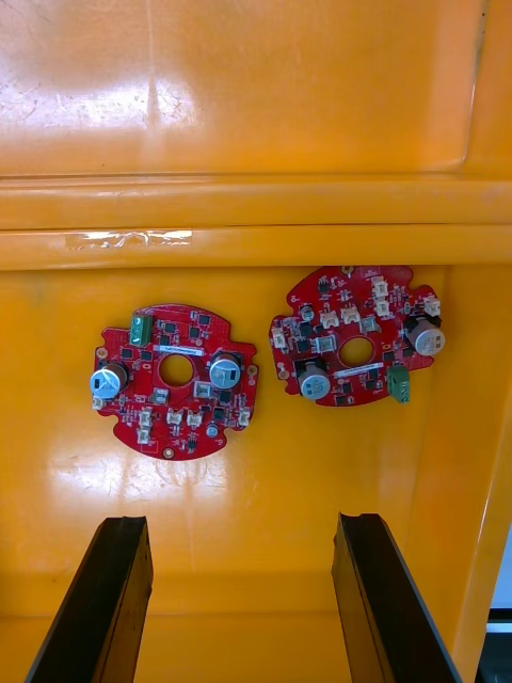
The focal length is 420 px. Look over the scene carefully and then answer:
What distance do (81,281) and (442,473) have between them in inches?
8.98

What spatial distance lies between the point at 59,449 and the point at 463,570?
240mm

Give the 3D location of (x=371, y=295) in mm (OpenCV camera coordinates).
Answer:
(64, -18, 214)

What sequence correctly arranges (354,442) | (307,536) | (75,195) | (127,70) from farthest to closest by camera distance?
(307,536) → (354,442) → (127,70) → (75,195)

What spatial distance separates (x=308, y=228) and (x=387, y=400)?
138mm

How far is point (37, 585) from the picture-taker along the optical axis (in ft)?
0.979

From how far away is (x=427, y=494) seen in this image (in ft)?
0.842

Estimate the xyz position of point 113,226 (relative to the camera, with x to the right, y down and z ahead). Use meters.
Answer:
(-0.049, -0.039, 0.155)

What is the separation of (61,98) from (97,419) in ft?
0.568

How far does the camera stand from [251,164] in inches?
8.18

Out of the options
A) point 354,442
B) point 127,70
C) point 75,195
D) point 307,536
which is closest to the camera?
point 75,195

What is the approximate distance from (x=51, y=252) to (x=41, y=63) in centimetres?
10.3

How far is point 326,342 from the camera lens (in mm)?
227

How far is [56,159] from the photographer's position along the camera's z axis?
206 mm

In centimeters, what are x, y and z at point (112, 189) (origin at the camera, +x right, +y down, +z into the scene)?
(-4.9, -5.2, 15.3)

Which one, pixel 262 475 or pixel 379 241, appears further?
pixel 262 475

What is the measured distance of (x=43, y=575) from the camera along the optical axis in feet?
0.968

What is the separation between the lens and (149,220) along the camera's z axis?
0.154m

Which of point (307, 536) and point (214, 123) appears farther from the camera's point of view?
point (307, 536)

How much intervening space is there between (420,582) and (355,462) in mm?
91

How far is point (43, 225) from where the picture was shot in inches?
6.09

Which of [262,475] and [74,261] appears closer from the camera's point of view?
[74,261]

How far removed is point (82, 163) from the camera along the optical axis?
207 mm
